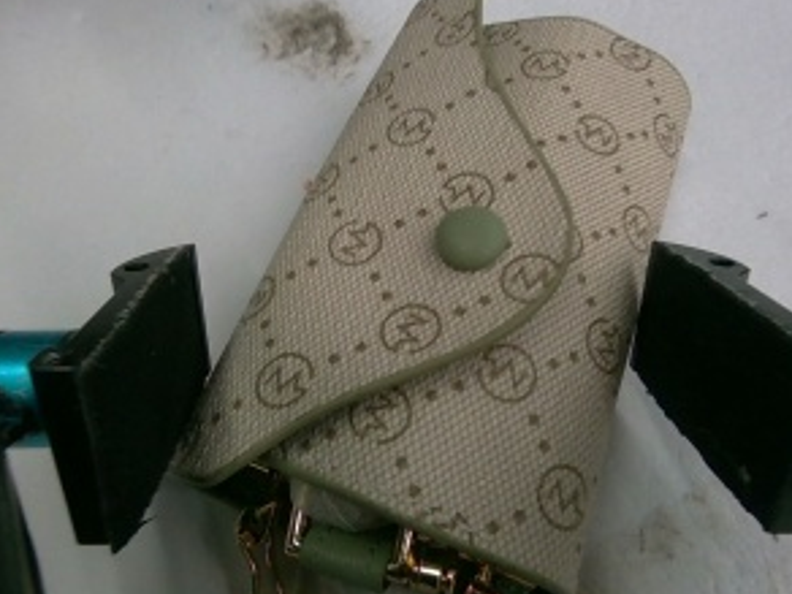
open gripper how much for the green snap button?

10 mm

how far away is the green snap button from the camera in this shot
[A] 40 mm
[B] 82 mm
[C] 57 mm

[B] 82 mm

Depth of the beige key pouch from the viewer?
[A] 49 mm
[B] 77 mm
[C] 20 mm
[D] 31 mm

[B] 77 mm

